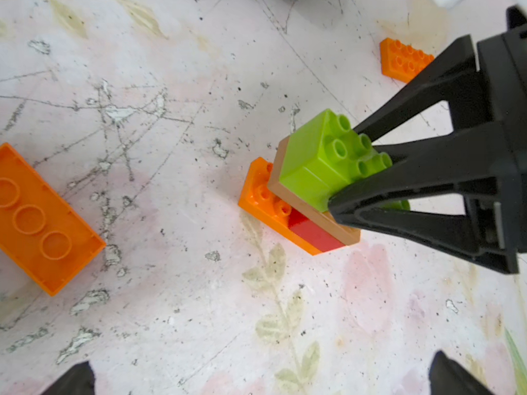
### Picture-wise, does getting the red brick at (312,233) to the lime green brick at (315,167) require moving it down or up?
up

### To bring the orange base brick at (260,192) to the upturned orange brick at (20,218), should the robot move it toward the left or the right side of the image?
left

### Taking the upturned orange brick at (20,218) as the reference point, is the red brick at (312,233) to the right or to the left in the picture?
right

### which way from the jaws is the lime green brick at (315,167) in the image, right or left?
right

